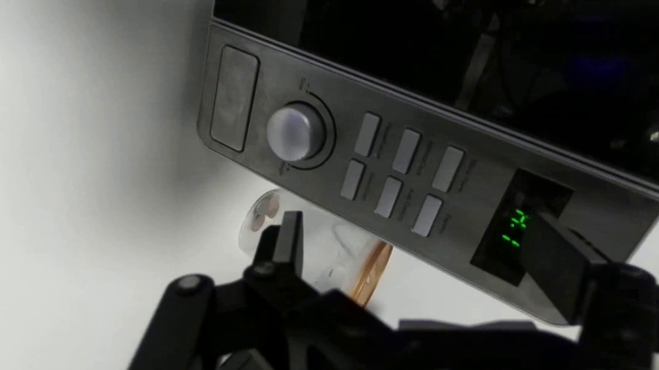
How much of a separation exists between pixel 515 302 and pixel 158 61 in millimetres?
225

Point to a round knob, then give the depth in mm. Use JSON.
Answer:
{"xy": [293, 134], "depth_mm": 237}

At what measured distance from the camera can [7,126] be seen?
19.7 cm

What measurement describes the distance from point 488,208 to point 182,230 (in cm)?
23.4

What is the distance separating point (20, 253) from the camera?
23.1cm

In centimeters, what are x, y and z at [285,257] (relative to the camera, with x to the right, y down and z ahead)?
(-1.2, 2.0, 12.4)

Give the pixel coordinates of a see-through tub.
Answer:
(329, 238)

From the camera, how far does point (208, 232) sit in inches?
15.03

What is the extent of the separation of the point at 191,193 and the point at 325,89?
15.5 centimetres

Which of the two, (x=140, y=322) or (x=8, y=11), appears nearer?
(x=8, y=11)

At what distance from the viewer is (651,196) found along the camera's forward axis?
173 mm

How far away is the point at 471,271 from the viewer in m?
0.219

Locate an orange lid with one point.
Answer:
(372,272)

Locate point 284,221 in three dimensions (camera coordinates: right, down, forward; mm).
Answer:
(-15, 12, 150)

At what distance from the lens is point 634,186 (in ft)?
0.574

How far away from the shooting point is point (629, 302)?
0.100 meters

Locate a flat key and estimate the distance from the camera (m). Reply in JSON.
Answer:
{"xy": [235, 98], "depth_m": 0.262}

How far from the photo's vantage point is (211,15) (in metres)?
0.255

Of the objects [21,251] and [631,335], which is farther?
[21,251]

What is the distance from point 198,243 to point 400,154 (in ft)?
0.725

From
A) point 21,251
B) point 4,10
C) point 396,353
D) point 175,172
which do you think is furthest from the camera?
point 175,172

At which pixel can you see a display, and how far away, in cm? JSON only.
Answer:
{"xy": [510, 229], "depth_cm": 20.4}
